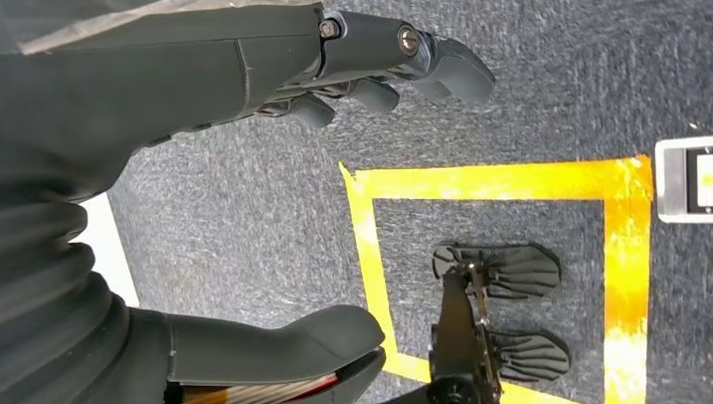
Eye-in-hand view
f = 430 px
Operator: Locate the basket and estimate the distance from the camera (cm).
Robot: no basket in view
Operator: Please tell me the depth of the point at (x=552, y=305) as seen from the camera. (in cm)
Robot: 75.8
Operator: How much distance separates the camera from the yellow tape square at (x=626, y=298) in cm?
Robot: 67.5
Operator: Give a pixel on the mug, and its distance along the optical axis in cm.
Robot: not in view
